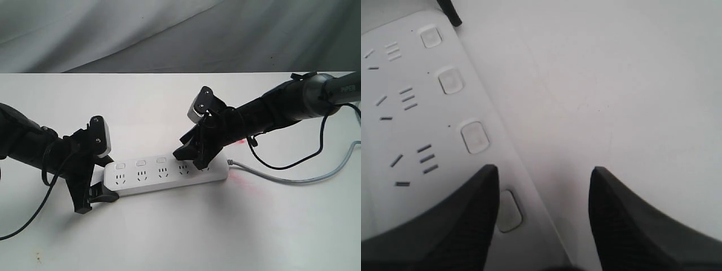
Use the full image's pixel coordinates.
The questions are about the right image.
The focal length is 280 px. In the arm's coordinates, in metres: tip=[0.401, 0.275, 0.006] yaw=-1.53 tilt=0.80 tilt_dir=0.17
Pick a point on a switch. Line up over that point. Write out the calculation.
Switch: pixel (508, 211)
Going straight down, the gripper lands at: (545, 203)
Error right in the picture: about -0.016 m
Error up in the picture: about -0.003 m
Picture right, in the arm's axes = (cos(yaw), sin(yaw)) = (cos(-1.53), sin(-1.53)) = (0.041, -0.999)
Picture up, in the arm's axes = (-sin(yaw), cos(yaw)) = (0.999, 0.041)
Move = error right * picture right + error up * picture up = -0.016 * (0.041, -0.999) + (-0.003) * (0.999, 0.041) = (-0.004, 0.016) m
Goal = tip + move = (0.401, 0.275) + (-0.004, 0.016) = (0.397, 0.291) m
Length of the move = sqrt((-0.004)^2 + 0.016^2) = 0.016 m
Lined up to begin with (within 0.02 m)? 0.016 < 0.02, so yes
